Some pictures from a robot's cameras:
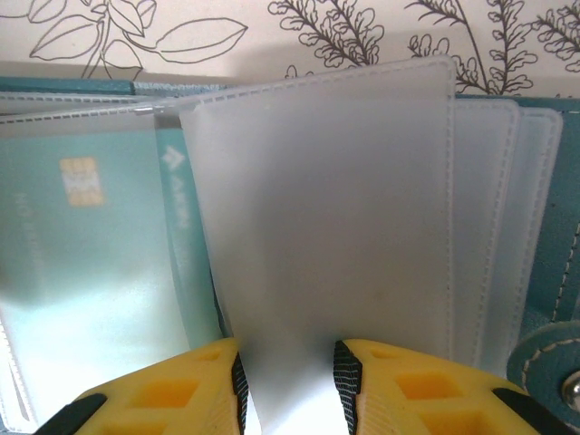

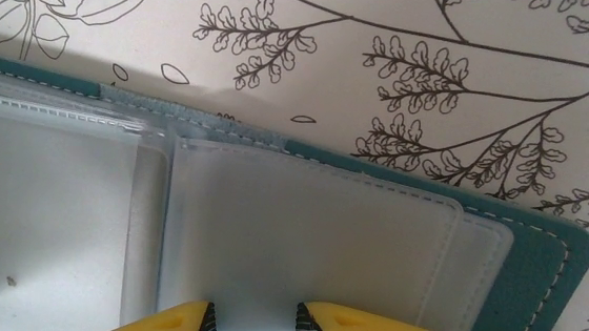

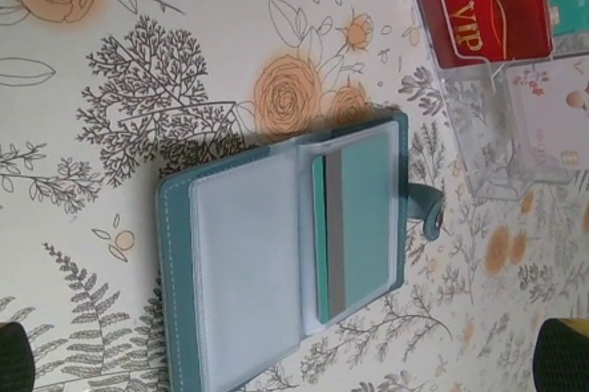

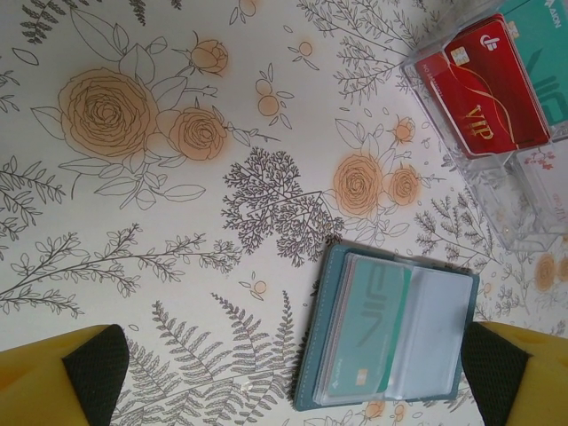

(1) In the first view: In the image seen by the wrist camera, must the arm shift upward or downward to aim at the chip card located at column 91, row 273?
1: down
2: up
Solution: 2
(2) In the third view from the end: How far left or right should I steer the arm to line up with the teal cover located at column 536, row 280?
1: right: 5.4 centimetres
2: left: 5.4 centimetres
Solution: 1
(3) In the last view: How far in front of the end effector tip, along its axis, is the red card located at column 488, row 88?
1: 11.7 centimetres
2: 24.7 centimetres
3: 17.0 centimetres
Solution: 3
